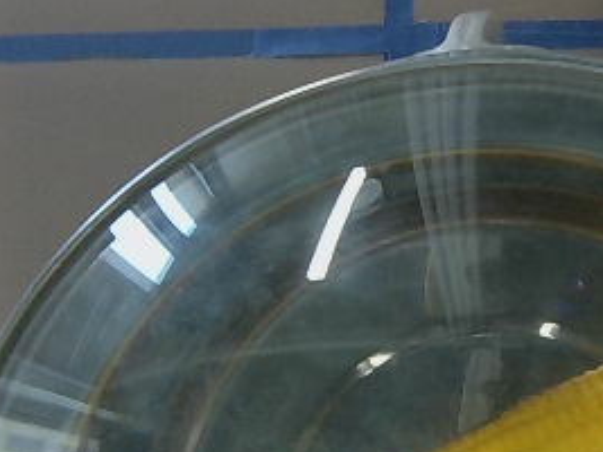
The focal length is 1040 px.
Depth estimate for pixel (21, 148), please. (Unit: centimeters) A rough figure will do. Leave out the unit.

39

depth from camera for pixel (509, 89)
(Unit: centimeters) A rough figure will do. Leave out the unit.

22

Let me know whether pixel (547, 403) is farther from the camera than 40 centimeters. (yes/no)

no

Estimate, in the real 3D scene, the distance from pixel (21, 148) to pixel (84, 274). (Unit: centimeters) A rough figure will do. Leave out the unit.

16

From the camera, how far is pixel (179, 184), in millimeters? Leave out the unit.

241

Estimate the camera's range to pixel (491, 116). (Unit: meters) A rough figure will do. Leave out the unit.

0.23

